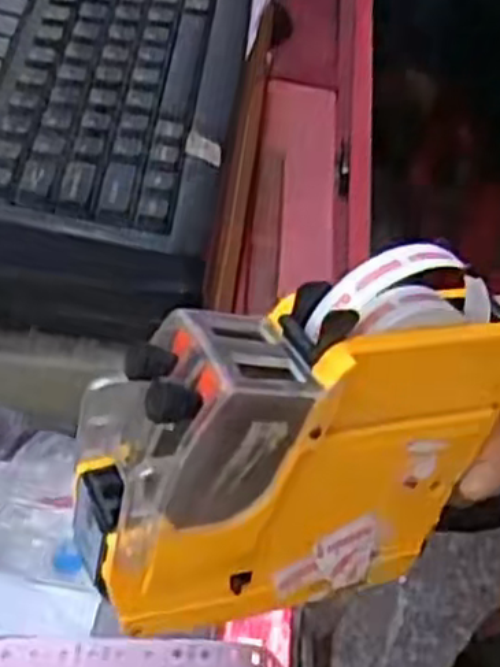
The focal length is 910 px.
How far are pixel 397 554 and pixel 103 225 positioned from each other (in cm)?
20.5

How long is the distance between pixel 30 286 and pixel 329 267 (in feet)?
1.710

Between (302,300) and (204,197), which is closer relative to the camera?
(302,300)

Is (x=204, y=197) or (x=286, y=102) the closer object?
(x=204, y=197)

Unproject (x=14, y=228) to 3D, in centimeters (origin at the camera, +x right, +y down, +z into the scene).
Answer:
(-11.2, -5.1, 43.7)

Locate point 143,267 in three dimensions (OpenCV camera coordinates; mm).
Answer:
(-53, -33, 451)

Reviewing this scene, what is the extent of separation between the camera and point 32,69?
48.5 centimetres

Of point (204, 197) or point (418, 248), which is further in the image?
point (204, 197)

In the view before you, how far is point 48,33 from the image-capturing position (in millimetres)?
502

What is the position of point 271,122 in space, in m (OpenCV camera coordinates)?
(0.020, -0.191, 0.815)

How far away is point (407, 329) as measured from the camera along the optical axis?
0.330m

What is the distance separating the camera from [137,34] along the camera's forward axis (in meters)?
0.520

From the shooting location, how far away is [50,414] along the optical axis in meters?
0.533

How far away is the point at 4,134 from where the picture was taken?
0.455m

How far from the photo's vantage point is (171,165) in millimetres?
472

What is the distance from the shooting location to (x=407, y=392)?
13.19 inches

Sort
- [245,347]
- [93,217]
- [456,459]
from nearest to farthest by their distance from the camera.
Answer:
[245,347], [456,459], [93,217]

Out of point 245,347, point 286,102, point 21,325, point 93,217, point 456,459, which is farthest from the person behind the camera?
point 286,102

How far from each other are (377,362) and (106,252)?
17.9 cm

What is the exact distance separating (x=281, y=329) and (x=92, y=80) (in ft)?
0.751

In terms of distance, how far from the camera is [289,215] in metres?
0.894

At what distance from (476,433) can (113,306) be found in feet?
0.656

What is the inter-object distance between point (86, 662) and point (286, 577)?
117 mm
